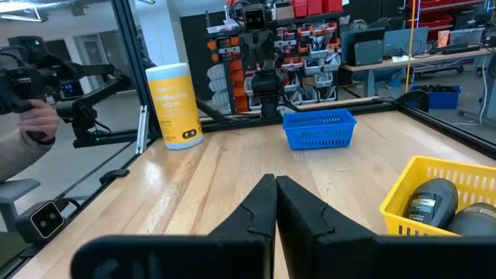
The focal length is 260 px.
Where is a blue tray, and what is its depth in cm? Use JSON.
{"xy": [318, 129], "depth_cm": 51.5}
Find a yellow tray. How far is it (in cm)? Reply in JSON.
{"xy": [473, 177], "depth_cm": 30.9}
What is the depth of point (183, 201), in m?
0.428
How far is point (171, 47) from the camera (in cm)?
350.2
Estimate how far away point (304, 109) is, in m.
0.761
